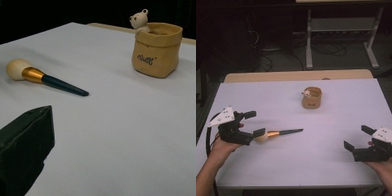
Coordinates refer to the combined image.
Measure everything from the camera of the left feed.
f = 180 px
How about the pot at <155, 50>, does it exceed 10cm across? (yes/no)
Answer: No
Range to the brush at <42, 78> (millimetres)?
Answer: I'd estimate 314mm.
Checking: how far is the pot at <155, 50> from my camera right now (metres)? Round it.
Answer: I'd say 0.29m.
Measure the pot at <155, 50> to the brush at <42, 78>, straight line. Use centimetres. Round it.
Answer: It's about 20cm.
